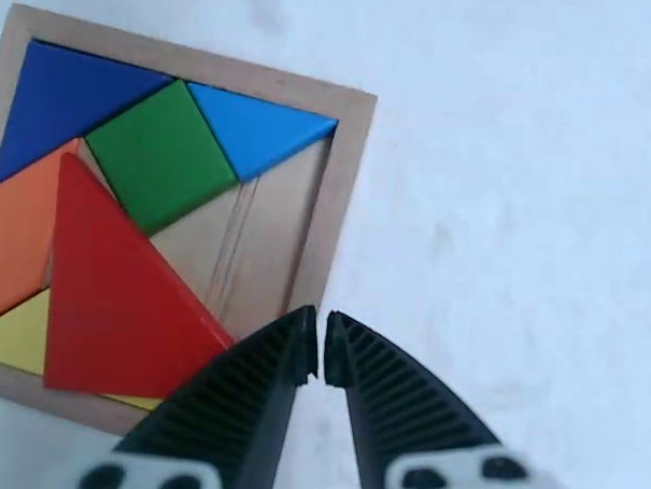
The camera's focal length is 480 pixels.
How far is the square wooden tray seen at (334, 199) from where the picture was taken (inches)? Number only. 5.8
Straight-line distance, the green square seen at (160, 151) to the spot at pixel (626, 246) (inches)? Number only. 5.7
How much is the distance from the square wooden tray seen at (334, 199) to the large red triangle seen at (117, 302) (inches)? Number only. 2.9
Depth ordering question: the spot at pixel (129, 463) in front of the large red triangle seen at (117, 302) relative to the camera? yes
What's the camera's distance to the spot at pixel (411, 63) (inches)? Number only. 5.9
What is the depth value of the spot at pixel (285, 192) (inches)? Number only. 6.0
